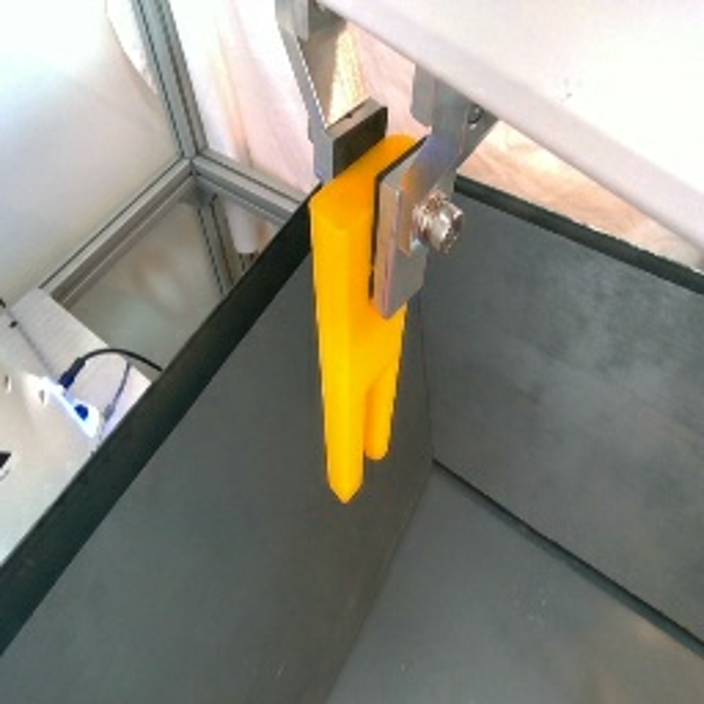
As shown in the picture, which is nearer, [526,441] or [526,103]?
[526,103]

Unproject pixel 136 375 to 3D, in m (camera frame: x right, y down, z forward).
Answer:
(-0.255, 0.019, 0.526)

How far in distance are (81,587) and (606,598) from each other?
41.8 centimetres

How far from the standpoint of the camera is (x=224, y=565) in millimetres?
310

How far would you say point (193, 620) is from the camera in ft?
0.97

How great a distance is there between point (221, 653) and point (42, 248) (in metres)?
0.61

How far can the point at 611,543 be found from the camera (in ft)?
1.24

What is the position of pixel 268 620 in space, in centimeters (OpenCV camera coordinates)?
(-5.8, 15.2, 32.7)

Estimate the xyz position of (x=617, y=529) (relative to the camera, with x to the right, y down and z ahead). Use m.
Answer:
(0.242, 0.115, 0.376)

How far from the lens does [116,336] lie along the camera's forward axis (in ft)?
2.79

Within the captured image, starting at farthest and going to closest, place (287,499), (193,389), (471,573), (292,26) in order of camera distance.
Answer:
(471,573) > (193,389) > (287,499) > (292,26)

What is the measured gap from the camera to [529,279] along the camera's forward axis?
407 millimetres

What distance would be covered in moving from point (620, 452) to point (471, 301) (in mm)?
165

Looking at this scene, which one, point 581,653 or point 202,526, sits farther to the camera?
point 581,653

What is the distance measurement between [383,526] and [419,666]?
0.301 feet

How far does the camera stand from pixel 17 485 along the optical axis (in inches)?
14.36

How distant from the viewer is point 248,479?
32.5 cm

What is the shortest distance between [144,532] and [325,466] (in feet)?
0.48

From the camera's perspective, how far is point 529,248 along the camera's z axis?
1.335ft

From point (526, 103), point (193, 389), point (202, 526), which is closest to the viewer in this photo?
point (526, 103)

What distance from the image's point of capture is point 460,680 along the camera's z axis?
359 mm

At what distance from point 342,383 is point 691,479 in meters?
0.35

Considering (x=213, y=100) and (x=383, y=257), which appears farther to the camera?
(x=213, y=100)
